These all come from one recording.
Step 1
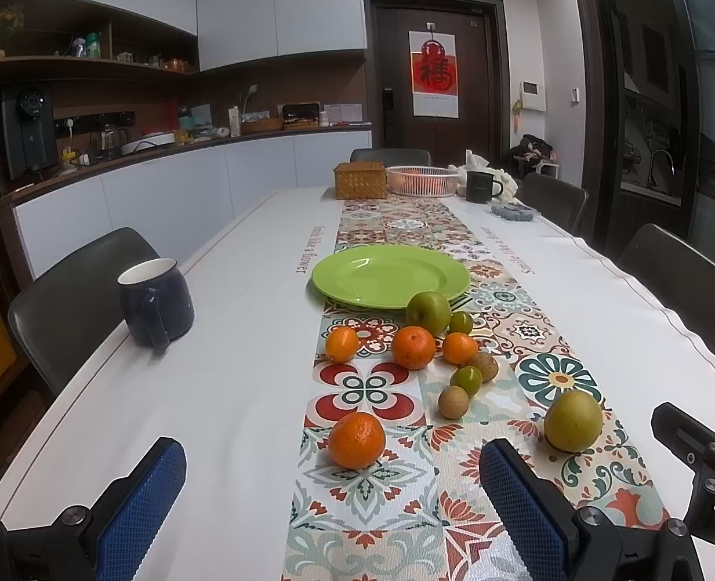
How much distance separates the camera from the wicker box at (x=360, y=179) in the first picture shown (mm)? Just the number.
1052
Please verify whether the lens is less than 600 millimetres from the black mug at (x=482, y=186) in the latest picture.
no
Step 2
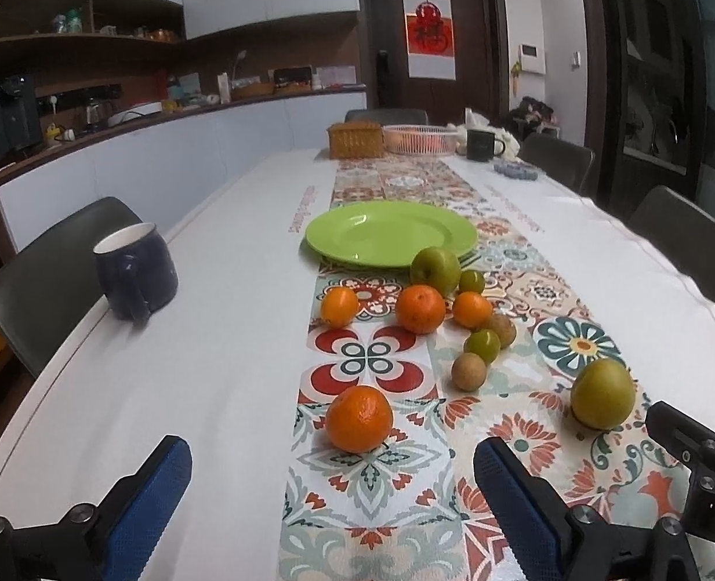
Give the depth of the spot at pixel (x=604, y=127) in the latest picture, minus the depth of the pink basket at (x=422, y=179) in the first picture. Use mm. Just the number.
441
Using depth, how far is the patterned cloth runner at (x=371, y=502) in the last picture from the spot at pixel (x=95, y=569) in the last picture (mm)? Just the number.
161
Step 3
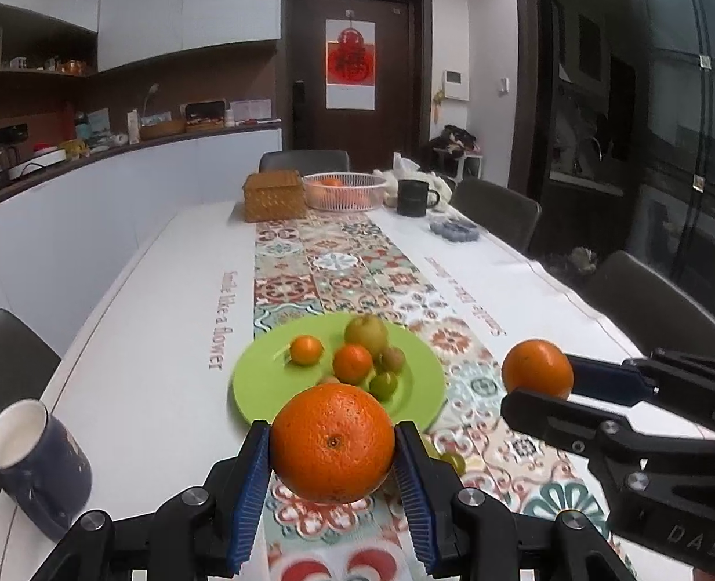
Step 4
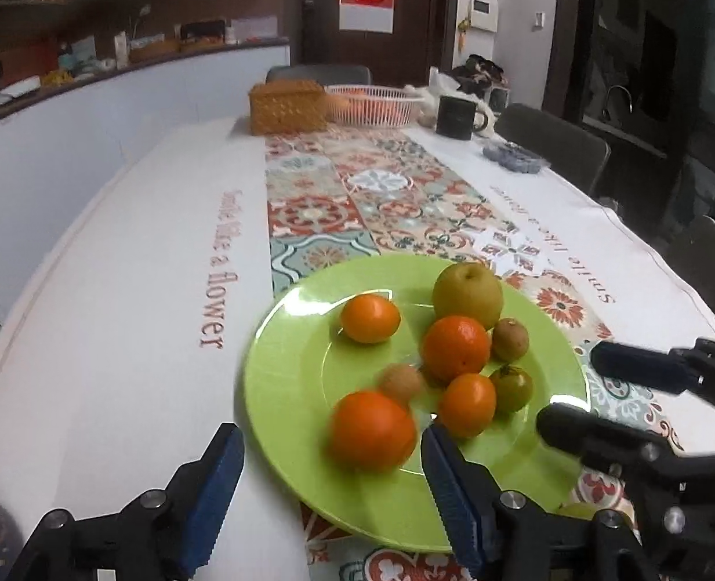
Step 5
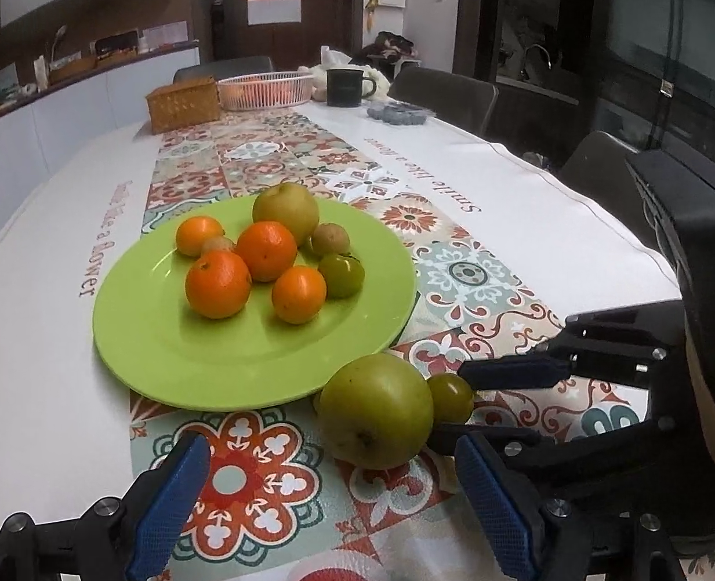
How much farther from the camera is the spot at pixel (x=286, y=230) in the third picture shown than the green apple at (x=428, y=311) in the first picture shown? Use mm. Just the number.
465
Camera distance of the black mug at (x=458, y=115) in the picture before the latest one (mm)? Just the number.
708
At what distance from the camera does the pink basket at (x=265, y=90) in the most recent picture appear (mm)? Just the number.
711
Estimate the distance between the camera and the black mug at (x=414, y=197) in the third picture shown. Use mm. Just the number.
936
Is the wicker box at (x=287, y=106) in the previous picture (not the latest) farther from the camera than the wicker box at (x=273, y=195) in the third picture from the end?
no
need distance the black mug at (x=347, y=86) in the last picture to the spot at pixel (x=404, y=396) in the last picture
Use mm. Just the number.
799
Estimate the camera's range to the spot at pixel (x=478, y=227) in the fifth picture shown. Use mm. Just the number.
331
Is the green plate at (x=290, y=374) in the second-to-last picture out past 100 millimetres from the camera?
yes
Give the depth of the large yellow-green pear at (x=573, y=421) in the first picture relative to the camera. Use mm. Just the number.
211
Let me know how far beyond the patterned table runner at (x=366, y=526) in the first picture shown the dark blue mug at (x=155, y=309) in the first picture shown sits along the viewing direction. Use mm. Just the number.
150
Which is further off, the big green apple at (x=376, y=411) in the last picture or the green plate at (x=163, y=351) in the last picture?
green plate
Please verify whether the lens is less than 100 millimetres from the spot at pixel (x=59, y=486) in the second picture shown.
no
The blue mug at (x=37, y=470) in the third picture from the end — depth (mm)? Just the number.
158
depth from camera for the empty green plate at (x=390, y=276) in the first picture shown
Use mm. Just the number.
519
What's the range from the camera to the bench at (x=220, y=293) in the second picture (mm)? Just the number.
373
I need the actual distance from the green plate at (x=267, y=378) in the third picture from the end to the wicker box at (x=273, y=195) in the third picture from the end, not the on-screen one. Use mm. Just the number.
624
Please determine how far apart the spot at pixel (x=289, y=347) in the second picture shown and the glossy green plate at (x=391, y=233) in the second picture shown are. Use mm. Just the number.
245
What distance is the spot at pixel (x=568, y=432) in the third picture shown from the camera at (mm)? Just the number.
99
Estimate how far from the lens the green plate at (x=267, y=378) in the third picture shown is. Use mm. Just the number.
357
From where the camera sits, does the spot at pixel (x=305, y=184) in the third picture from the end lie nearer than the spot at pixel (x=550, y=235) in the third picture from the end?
yes
